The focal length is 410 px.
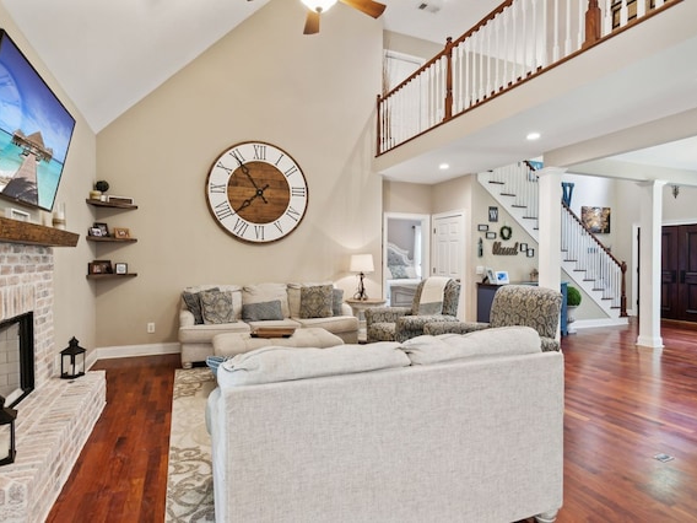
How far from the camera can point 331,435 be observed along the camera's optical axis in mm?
1476

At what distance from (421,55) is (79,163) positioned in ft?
18.6

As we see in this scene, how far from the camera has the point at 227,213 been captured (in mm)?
5343

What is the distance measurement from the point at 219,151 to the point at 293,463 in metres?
4.71

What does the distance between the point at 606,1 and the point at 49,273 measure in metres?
4.61

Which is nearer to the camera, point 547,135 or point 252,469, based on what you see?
point 252,469

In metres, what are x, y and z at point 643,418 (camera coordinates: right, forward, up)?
(2.24, 3.21, -1.19)

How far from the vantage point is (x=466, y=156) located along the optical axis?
5354 millimetres

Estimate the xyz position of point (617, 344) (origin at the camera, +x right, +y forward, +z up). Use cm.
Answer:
(385, 604, -119)

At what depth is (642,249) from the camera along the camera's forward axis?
6123mm

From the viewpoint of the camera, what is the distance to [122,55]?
11.8 ft

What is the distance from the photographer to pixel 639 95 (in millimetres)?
3439

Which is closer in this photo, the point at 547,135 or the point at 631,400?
the point at 631,400

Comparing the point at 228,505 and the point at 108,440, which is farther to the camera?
the point at 108,440

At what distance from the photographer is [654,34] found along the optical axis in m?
2.76

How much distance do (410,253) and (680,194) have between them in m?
5.32

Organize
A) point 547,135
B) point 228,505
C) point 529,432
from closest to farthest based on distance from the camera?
point 228,505 < point 529,432 < point 547,135

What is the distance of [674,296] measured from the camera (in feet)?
27.2

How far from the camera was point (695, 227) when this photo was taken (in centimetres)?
804

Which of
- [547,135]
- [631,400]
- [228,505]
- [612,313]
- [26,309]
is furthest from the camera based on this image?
[612,313]

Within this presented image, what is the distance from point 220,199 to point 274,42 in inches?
92.0

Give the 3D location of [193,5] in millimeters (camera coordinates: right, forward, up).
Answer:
(-1485, 3864, 2444)

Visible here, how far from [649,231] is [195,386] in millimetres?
6378
